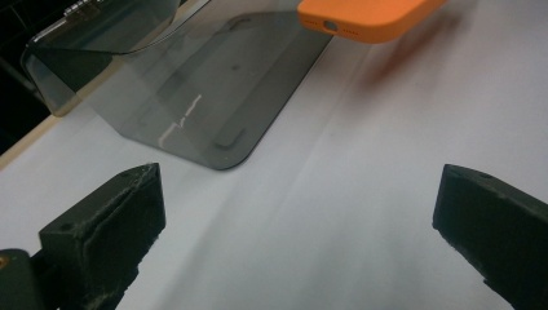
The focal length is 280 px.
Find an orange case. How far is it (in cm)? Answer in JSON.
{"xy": [366, 21], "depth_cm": 14.8}
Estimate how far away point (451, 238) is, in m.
0.082
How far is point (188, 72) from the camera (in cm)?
15.3
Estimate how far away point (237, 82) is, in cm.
18.5
